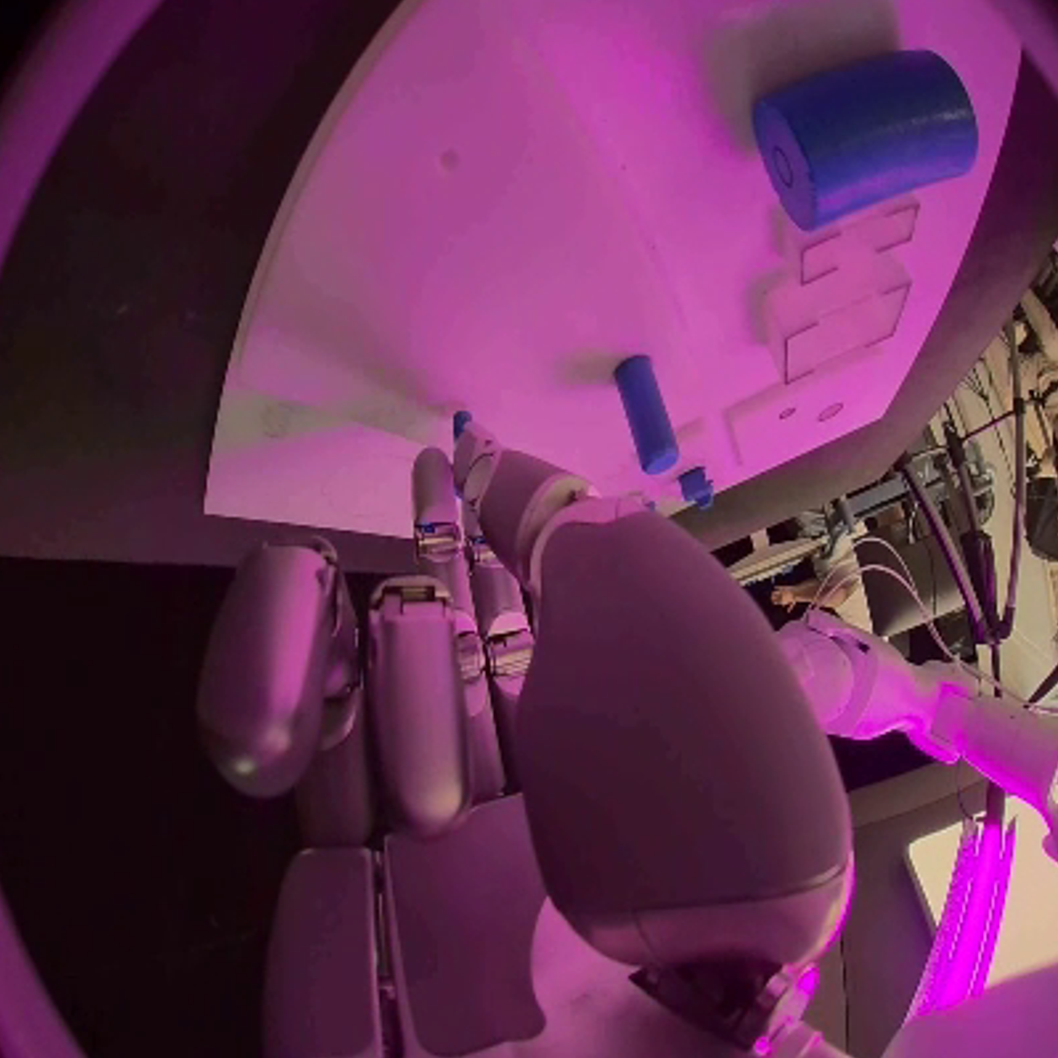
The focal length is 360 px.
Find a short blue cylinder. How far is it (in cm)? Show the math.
Location: (640, 393)
Endpoints: (630, 358), (663, 469)
Apparent span = √((663 - 630)² + (469 - 358)²) = 116 px
Actual span ≈ 4.2 cm
Distance = focal length × actual span / apparent span = 360 × 4.2 / 116 = 13.0 cm
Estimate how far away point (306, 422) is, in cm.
12.6
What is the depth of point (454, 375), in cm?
13.1
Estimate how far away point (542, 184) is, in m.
0.074
